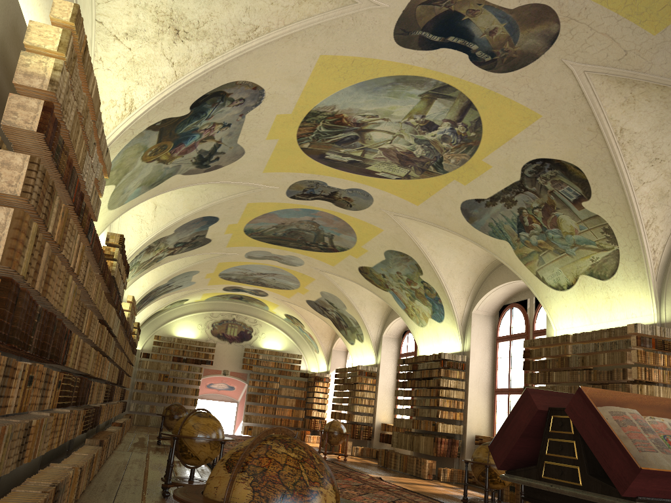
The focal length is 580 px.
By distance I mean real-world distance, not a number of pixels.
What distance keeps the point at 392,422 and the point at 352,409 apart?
1.83 m

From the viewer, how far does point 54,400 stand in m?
7.55

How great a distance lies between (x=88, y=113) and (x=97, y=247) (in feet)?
9.97

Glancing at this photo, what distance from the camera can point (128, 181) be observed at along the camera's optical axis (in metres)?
11.0

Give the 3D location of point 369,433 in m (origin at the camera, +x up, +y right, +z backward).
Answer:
(-7.35, 1.48, -24.99)

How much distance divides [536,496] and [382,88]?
25.4ft

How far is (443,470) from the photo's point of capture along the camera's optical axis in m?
17.1

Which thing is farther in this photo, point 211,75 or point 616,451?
point 211,75

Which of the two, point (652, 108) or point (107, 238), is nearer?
point (652, 108)

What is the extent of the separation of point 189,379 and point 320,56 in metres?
26.6

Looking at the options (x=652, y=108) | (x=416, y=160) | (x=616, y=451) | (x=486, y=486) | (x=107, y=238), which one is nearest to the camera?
(x=616, y=451)

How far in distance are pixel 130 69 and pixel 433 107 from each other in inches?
219

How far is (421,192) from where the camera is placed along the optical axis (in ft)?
48.6

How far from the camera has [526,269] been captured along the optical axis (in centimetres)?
1475

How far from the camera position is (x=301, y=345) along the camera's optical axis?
115 feet

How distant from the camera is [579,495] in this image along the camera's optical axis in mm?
4399

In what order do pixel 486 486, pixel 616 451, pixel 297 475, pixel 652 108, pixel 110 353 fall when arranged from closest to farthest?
pixel 297 475 → pixel 616 451 → pixel 652 108 → pixel 486 486 → pixel 110 353

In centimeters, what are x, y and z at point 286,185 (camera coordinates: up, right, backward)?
(209, -131, -1557)

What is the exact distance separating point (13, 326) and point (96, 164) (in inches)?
133

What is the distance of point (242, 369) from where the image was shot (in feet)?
111

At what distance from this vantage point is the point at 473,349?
61.0 ft

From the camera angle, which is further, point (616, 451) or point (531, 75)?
point (531, 75)

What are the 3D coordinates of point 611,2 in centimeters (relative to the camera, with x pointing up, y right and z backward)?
(356, 377, -796)
